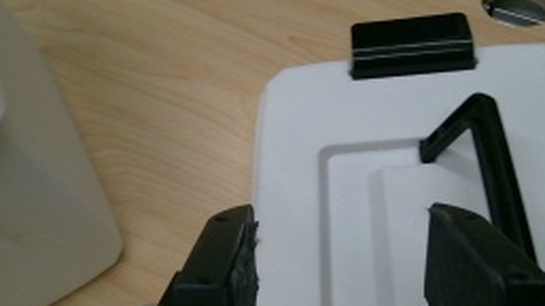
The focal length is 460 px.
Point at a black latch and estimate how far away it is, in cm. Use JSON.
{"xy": [410, 43], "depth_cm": 25.0}
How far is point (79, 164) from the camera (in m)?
0.248
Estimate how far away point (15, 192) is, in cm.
17.6
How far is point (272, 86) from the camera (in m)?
0.266
